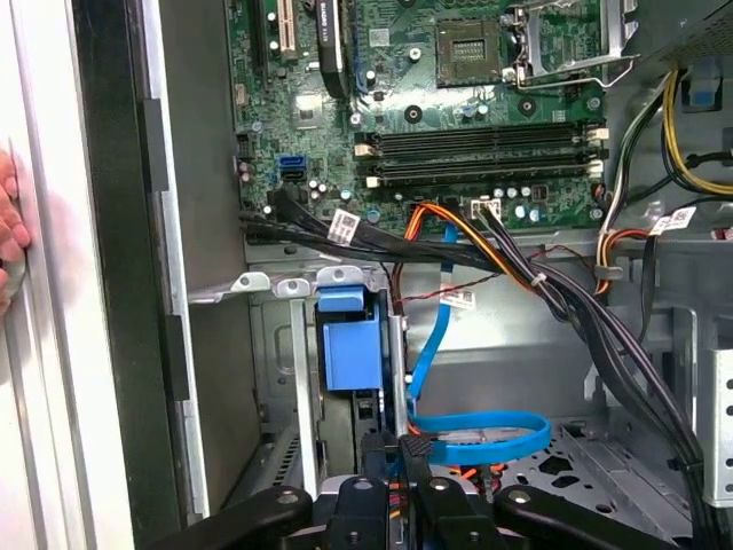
**Question:** Okay, the spot at pixel [26, 186] versus the spot at pixel [212, 261]: which one's closer to the camera?
**Answer:** The spot at pixel [212, 261]

**Question:** Let me know the depth of the spot at pixel [447, 155]. No need to be exact.
**Answer:** About 30cm

**Question:** Determine the distance from the spot at pixel [212, 261] to the spot at pixel [26, 186]. No need to be exact.
**Answer:** About 20cm

**Question:** The spot at pixel [283, 531] is how far from the camera? No need to be exact.
**Answer:** About 10cm

